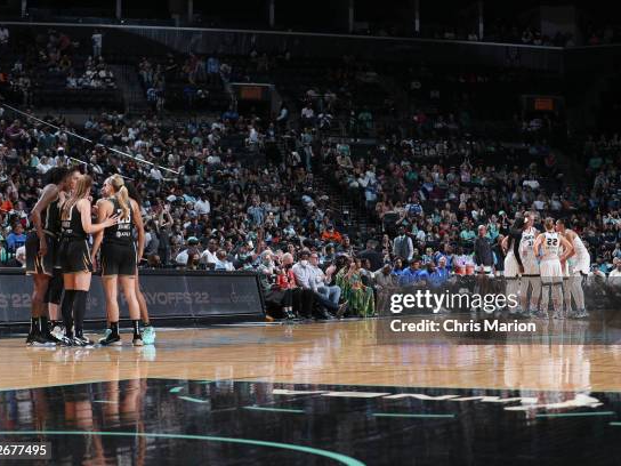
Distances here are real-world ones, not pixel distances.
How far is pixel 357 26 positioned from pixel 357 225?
50.8 feet

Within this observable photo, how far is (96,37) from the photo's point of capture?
39335 mm

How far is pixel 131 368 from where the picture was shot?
397 inches

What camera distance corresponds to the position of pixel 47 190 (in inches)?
514

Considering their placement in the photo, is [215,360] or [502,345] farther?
[502,345]

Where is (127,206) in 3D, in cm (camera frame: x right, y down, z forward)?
(-212, -31, 1308)

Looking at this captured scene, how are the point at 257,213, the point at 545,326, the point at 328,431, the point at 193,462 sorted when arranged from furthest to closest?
the point at 257,213, the point at 545,326, the point at 328,431, the point at 193,462

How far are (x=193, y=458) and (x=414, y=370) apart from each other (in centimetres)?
484

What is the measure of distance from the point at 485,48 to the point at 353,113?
30.2 feet

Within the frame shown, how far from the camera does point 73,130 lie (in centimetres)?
3125

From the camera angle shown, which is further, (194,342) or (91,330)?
(91,330)

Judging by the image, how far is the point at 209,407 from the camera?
7143 millimetres

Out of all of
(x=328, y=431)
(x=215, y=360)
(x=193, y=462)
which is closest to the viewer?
(x=193, y=462)

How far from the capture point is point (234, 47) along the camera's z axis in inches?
1678

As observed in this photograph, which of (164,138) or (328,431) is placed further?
(164,138)

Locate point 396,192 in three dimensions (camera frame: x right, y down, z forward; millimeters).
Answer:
(2648, -1245, 34711)

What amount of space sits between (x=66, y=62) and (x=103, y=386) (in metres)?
30.3

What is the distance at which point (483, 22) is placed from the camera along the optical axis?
48.4 meters

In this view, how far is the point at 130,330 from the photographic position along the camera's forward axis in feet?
56.0

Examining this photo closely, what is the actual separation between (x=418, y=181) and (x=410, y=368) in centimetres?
2648

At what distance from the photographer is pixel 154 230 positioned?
21681mm

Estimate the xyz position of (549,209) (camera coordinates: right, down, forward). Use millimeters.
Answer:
(7739, -757, 36539)

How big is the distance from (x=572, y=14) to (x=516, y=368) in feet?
134
